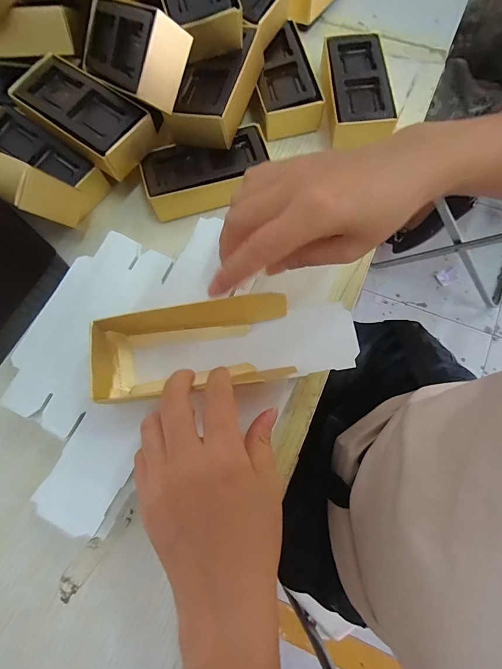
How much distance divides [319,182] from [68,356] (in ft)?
0.712

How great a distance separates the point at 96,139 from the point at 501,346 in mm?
1135

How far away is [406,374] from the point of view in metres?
0.413

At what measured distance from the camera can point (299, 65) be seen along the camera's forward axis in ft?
1.132

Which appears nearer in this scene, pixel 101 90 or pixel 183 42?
pixel 183 42

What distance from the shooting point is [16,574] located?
0.823ft

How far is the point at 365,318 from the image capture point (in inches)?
40.56

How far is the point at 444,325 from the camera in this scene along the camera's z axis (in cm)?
103.3

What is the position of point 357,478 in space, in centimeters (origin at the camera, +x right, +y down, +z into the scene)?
(11.0, 15.0, 33.9)

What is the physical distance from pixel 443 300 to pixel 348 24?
2.801 feet

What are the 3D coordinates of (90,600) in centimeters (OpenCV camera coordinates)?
(-11.6, 19.3, 23.9)

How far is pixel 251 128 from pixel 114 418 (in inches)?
11.13

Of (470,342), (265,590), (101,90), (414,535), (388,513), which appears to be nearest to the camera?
(265,590)

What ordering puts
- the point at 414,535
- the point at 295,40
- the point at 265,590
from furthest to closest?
the point at 295,40
the point at 414,535
the point at 265,590

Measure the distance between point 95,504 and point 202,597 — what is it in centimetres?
11.1

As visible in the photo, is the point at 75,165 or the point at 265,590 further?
the point at 75,165

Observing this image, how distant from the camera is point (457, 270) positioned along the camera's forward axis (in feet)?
3.516

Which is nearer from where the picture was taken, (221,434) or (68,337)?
(221,434)

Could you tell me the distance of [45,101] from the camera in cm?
31.3

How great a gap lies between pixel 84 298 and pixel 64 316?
0.83 inches

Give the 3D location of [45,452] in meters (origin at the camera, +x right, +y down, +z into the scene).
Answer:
(-0.165, 0.096, 0.273)

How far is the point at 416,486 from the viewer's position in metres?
0.252

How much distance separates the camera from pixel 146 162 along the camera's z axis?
32.4cm
